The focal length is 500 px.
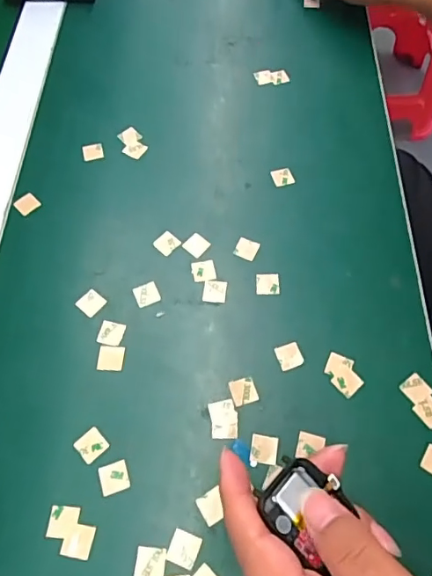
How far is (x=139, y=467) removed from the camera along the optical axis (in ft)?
0.987

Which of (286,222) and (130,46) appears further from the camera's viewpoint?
(130,46)

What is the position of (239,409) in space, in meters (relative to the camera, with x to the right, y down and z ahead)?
(0.015, 0.072, 0.312)

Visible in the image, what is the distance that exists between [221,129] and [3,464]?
0.941 feet

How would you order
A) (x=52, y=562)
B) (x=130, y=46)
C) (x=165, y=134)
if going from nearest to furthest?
(x=52, y=562) < (x=165, y=134) < (x=130, y=46)

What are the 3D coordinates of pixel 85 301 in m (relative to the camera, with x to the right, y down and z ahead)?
(-0.088, 0.007, 0.345)

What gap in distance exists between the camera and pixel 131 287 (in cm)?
35.0

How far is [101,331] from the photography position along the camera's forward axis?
335 millimetres

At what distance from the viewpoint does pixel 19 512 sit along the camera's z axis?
29.1 cm

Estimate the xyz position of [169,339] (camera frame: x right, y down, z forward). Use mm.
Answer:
(-30, 31, 333)

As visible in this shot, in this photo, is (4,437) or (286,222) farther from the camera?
(286,222)

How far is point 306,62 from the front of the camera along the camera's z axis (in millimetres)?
445

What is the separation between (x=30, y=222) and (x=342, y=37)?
0.337 metres

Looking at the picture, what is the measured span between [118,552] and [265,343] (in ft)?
0.467

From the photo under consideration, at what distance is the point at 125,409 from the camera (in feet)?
1.030

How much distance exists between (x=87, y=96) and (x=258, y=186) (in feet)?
0.577

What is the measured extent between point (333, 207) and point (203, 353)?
15.0 centimetres

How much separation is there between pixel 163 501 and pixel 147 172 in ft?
0.764

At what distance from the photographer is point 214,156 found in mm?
400

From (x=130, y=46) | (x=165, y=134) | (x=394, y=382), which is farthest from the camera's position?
(x=130, y=46)

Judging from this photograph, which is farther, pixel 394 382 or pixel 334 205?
pixel 334 205

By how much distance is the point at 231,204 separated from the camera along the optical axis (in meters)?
0.380

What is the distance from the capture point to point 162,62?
1.473 feet
